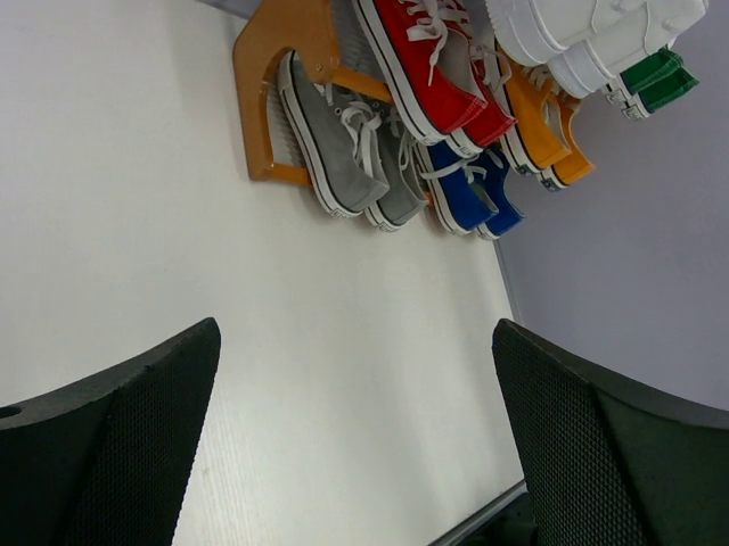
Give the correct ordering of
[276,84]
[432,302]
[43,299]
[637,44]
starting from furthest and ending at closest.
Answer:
[432,302], [276,84], [637,44], [43,299]

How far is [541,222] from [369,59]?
527 millimetres

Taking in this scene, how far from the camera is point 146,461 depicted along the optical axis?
0.320 feet

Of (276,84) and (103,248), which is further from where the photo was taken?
(276,84)

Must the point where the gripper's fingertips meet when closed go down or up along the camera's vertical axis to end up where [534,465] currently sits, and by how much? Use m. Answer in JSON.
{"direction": "down", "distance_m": 0.031}

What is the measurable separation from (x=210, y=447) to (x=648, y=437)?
40.7 cm

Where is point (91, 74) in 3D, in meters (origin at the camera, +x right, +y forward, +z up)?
(-0.266, 0.430, 0.196)

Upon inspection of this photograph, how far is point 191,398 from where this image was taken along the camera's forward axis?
4.85 inches

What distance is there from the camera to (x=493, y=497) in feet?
2.095

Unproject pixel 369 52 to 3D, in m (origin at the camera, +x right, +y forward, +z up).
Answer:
(0.004, 0.488, 0.244)

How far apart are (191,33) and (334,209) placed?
0.874 ft

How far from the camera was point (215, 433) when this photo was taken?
41.3 centimetres

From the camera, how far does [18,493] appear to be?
62 millimetres

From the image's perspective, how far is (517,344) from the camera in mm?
126

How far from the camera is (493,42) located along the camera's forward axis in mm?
540

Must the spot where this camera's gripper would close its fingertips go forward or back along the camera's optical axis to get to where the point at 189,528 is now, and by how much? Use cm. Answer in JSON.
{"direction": "forward", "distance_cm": 22.8}

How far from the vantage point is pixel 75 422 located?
7.3 centimetres

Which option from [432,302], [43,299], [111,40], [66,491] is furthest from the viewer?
[432,302]

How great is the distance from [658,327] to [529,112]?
43.3 centimetres

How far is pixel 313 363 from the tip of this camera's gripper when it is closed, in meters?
0.367

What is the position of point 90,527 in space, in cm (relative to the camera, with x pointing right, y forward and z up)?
(-4.9, 7.8, -4.5)

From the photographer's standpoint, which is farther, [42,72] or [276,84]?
[276,84]

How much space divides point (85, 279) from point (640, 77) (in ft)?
1.995

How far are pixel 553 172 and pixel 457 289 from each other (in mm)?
225

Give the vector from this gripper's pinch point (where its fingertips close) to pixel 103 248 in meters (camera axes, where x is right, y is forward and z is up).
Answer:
(-0.229, 0.244, 0.042)

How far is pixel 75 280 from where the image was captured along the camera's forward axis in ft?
1.223

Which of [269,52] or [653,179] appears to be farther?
[653,179]
